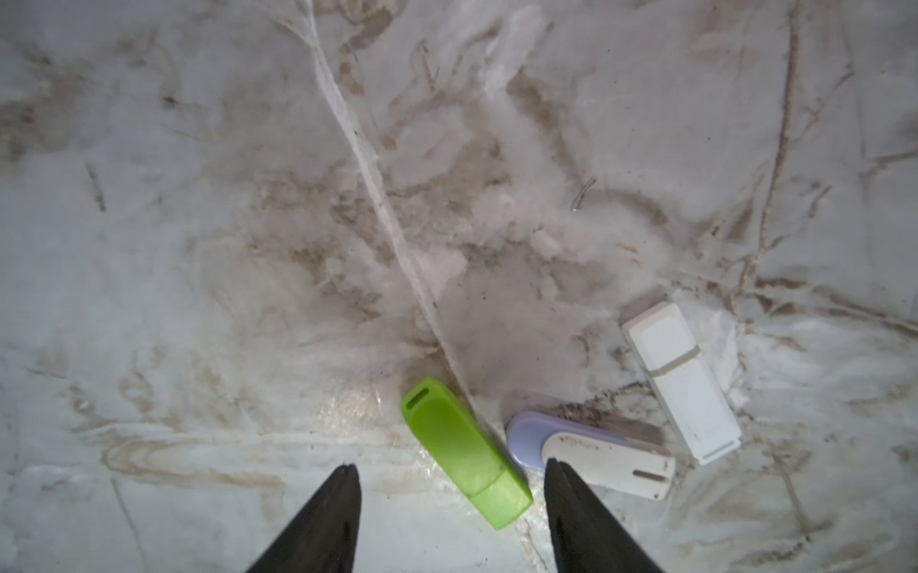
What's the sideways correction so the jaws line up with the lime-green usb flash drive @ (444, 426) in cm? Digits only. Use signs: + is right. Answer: -0.3
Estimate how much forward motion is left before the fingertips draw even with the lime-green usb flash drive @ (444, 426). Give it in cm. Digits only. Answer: 1.9
